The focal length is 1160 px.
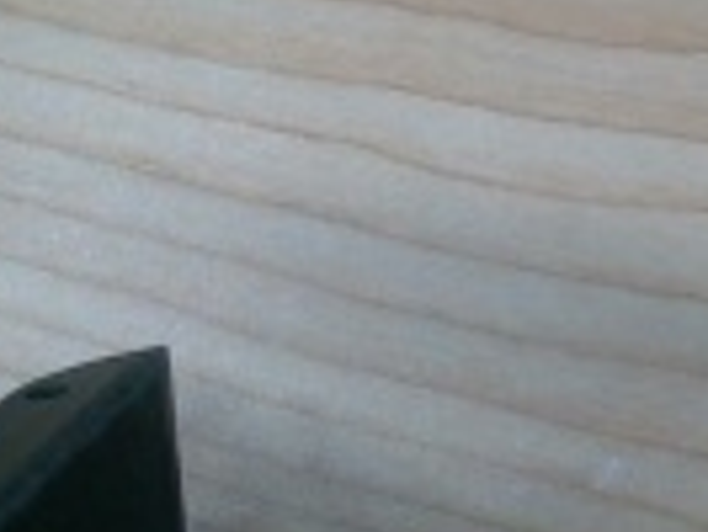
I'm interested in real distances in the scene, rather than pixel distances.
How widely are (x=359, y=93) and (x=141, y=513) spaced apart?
6.2 cm

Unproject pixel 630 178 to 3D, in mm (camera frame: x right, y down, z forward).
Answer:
(29, -9, 120)

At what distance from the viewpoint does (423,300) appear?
116 millimetres

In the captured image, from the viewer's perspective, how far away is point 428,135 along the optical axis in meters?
0.126

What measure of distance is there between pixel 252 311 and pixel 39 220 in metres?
0.026

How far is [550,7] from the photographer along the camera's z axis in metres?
0.134

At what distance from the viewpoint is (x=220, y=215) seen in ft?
0.409

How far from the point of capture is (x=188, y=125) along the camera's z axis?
13.2cm

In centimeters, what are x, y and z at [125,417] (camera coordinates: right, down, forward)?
(-1.5, 1.1, 8.2)

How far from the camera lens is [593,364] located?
109 mm

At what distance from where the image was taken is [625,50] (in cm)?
12.9

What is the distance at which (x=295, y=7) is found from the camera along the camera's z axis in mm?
139

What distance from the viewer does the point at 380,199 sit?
12.3cm

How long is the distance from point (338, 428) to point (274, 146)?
0.113 ft

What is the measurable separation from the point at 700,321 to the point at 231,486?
0.155 ft

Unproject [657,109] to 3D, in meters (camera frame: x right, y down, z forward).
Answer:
(0.033, -0.017, 0.124)
